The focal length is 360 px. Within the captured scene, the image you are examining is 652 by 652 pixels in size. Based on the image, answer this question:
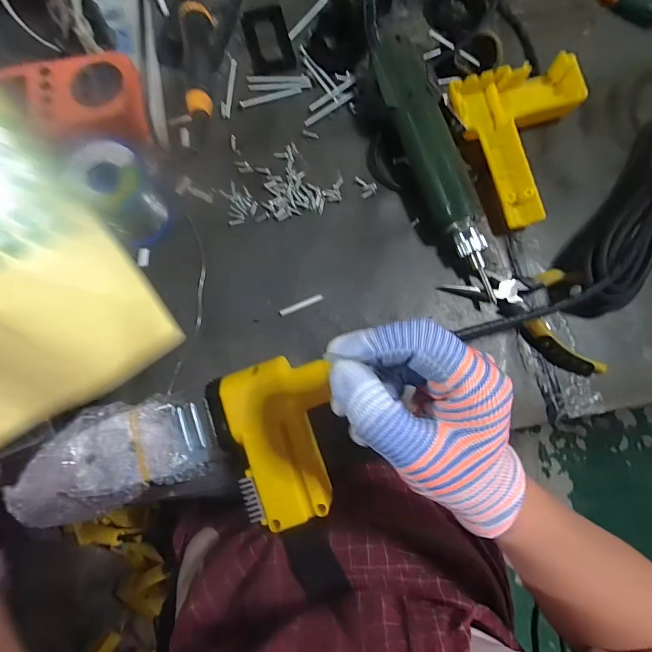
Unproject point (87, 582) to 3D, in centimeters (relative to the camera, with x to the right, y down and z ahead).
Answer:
(-66.8, 71.8, 101.0)

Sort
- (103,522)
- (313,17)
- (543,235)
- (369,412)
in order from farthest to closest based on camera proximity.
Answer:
(103,522) > (313,17) > (543,235) > (369,412)

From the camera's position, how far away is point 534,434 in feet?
3.442

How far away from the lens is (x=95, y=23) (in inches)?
12.64

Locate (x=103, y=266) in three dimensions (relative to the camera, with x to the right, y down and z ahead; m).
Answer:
(-0.127, -0.034, 0.205)

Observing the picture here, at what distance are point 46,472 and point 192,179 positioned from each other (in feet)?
0.893

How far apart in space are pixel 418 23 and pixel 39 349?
1.520 ft

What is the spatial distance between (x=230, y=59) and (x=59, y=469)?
40.9 cm

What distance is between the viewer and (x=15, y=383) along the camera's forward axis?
18.9 centimetres

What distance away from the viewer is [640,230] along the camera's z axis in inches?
11.81

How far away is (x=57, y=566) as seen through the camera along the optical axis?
990mm

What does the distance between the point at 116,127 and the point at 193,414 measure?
0.777 feet

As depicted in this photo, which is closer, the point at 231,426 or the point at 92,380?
the point at 92,380

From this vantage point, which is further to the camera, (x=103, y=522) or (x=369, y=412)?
(x=103, y=522)

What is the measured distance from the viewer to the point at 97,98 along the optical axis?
28.9 centimetres

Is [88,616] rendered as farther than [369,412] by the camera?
Yes

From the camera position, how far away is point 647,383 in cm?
31.1

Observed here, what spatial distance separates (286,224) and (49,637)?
1.285 metres

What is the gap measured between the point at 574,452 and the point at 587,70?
1.021 m

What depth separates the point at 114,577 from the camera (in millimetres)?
1038

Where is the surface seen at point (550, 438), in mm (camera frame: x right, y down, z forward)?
(651, 327, 1047)

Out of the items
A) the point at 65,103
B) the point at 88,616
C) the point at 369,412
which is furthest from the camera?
the point at 88,616

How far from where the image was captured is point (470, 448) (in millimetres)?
165
